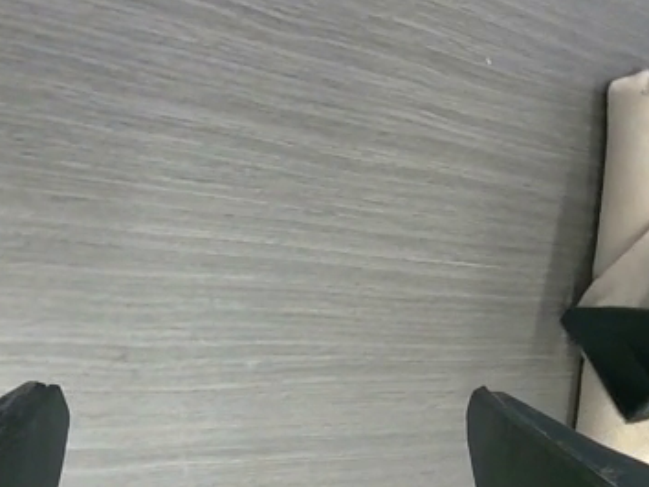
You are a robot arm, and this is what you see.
Operator: Check whether pixel [404, 484] lies at a greater depth than pixel [96, 50].
Robot: yes
Operator: Taking 20cm as the threshold, is pixel [363, 275] beyond it from the camera?
Robot: yes
Operator: How much is the distance from pixel [363, 275] to pixel [352, 341] in centimetres? No need to be exact.
Robot: approximately 3cm
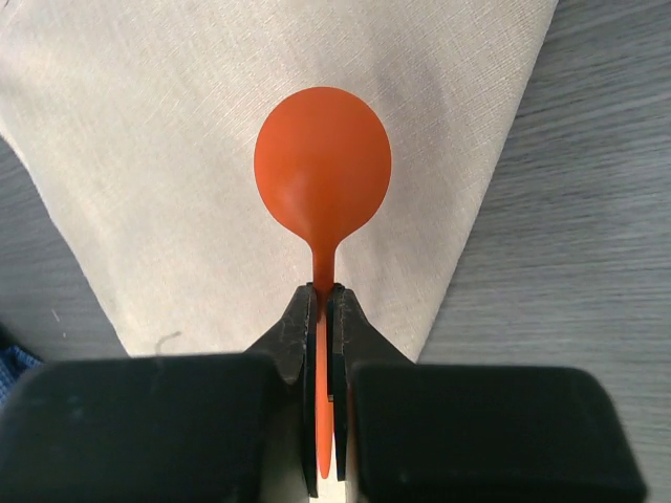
Operator: Check whether pixel [408, 233] lies at a greater depth than pixel [34, 292].
Robot: no
Operator: Taking 40cm as the threshold, is pixel [53, 125] beyond it from the camera?
Robot: no
Operator: How much is the distance from pixel [408, 233] to pixel [34, 292] in centimetres? No need to be exact.
Robot: approximately 33cm
